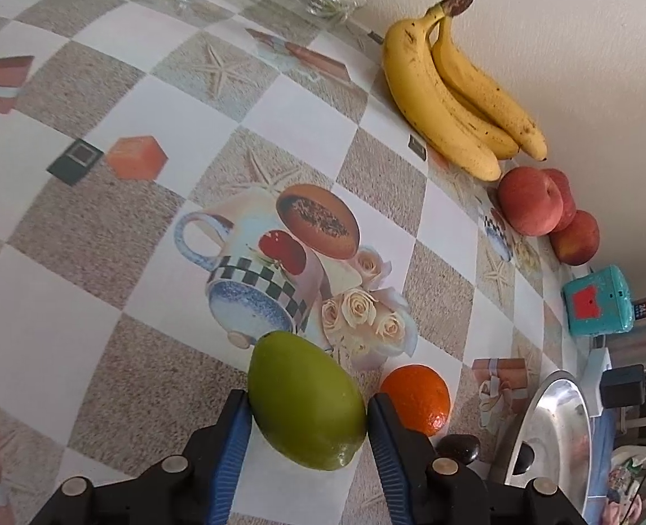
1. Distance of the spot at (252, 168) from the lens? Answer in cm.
18.2 centimeters.
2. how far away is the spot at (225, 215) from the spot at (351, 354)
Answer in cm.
9.6 centimeters.
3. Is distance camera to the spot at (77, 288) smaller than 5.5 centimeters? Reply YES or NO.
NO.
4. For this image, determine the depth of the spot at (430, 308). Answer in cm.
21.8 centimeters.
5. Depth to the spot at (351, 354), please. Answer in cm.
17.6 centimeters.
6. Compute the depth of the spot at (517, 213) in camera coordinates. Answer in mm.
309 millimeters.
